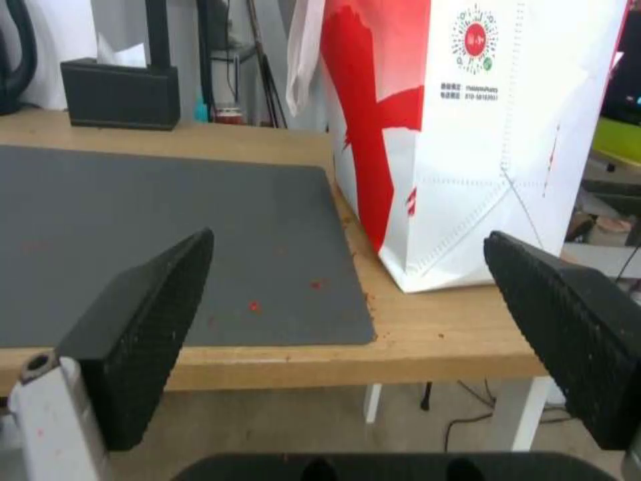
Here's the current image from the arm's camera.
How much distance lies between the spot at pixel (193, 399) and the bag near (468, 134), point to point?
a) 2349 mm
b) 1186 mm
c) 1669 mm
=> b) 1186 mm
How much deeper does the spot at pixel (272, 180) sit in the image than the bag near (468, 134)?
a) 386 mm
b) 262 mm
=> b) 262 mm
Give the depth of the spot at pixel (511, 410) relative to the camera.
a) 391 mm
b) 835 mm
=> a) 391 mm
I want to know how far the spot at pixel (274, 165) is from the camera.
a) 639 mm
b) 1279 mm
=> a) 639 mm
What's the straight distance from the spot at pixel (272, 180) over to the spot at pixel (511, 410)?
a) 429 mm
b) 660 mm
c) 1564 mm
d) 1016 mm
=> a) 429 mm
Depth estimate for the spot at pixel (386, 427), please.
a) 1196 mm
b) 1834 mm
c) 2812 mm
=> a) 1196 mm
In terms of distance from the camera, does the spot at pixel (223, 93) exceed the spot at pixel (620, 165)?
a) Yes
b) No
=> a) Yes
